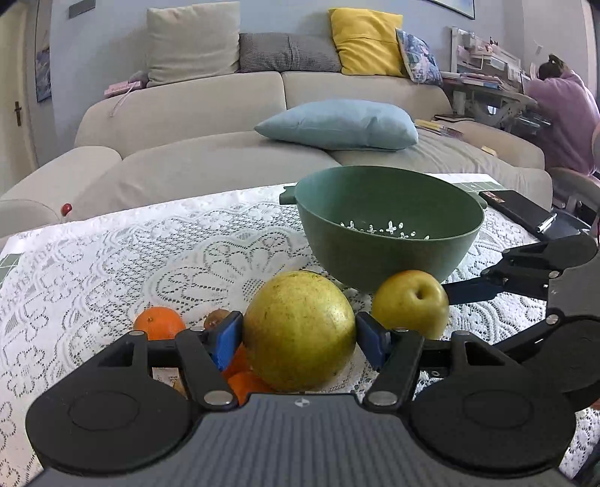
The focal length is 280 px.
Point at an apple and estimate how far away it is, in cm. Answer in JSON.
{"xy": [411, 300], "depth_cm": 17.1}
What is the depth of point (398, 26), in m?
1.101
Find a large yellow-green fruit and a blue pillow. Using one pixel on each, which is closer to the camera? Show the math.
Large yellow-green fruit: pixel (299, 320), depth ≈ 12.6 cm
Blue pillow: pixel (330, 124), depth ≈ 69.4 cm
Comparison: 12.6 < 69.4
Closer to the camera: large yellow-green fruit
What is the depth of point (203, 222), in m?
0.396
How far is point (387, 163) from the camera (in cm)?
66.3
